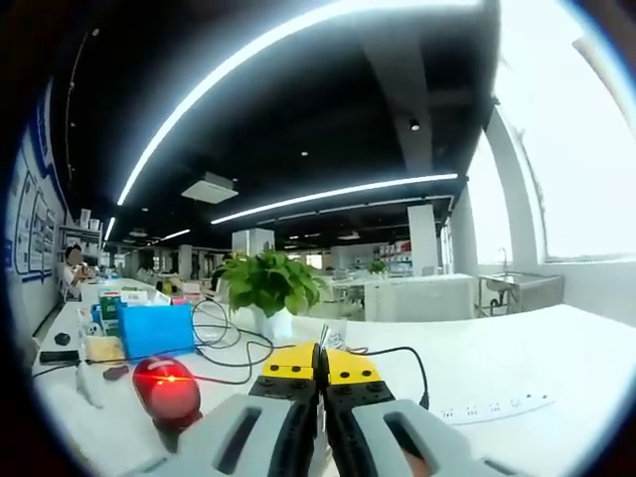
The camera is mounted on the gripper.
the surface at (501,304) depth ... 161.0cm.
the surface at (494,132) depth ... 168.4cm.
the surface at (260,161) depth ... 310.9cm.
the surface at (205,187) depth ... 330.5cm.
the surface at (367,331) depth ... 71.5cm.
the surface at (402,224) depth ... 511.9cm.
